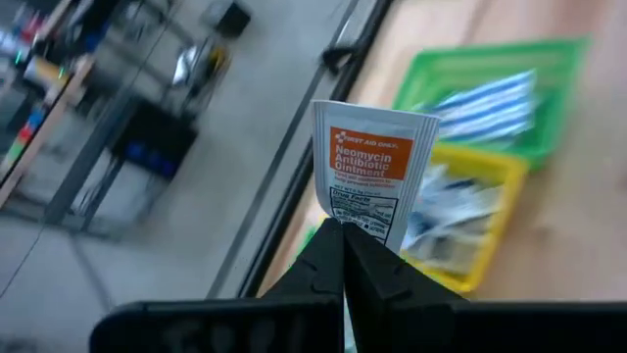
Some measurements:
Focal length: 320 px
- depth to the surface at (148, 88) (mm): 2861
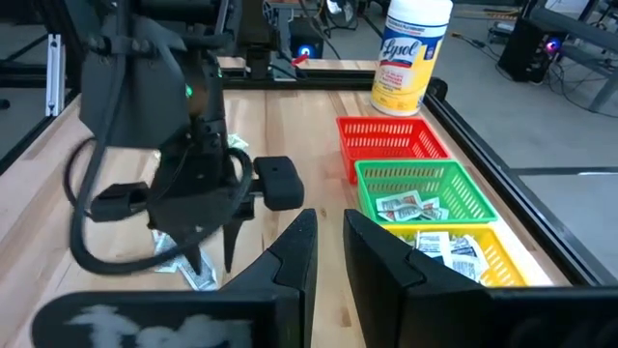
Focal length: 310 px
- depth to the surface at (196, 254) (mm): 310
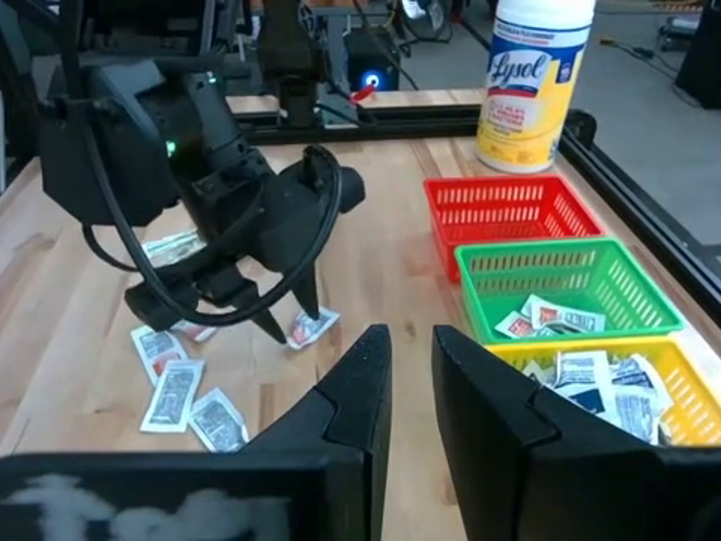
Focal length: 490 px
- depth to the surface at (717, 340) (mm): 415
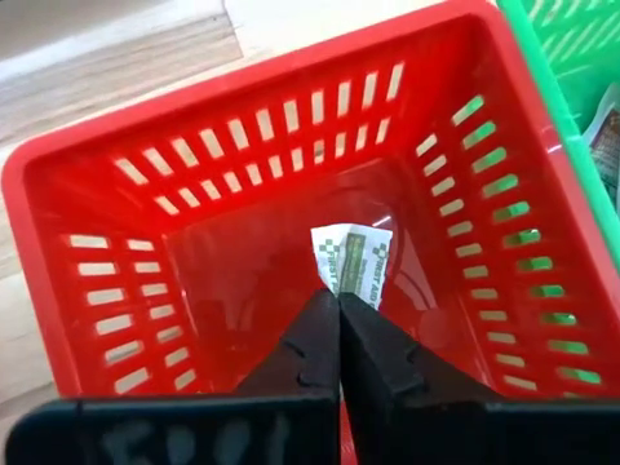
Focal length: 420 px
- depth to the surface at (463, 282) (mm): 137
